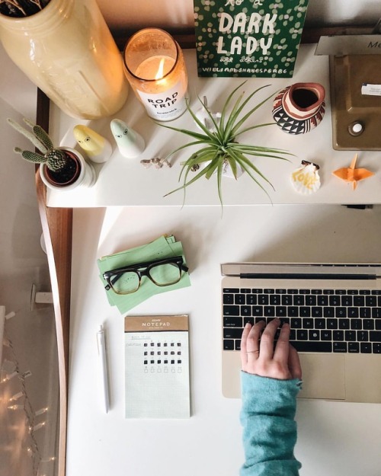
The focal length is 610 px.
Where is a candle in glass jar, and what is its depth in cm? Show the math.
Position in the image: (157, 73)
Edge pixels: (144, 29), (171, 119)
Size in the image = √((171 − 144)² + (119 − 29)²) = 94 px
True size ≈ 12.2 cm
Depth = focal length × true size / size in the image = 610 × 12.2 / 94 = 79.2 cm
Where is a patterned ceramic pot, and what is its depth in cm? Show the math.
Position in the image: (299, 107)
Edge pixels: (278, 125), (323, 87)
Size in the image = √((323 − 278)² + (125 − 87)²) = 59 px
True size ≈ 7.5 cm
Depth = focal length × true size / size in the image = 610 × 7.5 / 59 = 77.5 cm
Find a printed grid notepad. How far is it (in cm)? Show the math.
Position in the image: (157, 367)
Edge pixels: (155, 316), (158, 417)
Size in the image = √((158 − 155)² + (417 − 316)²) = 101 px
True size ≈ 15.7 cm
Depth = focal length × true size / size in the image = 610 × 15.7 / 101 = 94.8 cm
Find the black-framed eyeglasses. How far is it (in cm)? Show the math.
Position in the image: (148, 269)
Edge pixels: (107, 282), (187, 266)
Size in the image = √((187 − 107)² + (282 − 266)²) = 82 px
True size ≈ 12.7 cm
Depth = focal length × true size / size in the image = 610 × 12.7 / 82 = 94.5 cm
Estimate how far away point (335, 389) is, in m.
0.912
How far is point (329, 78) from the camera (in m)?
0.837
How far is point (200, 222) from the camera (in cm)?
96.4
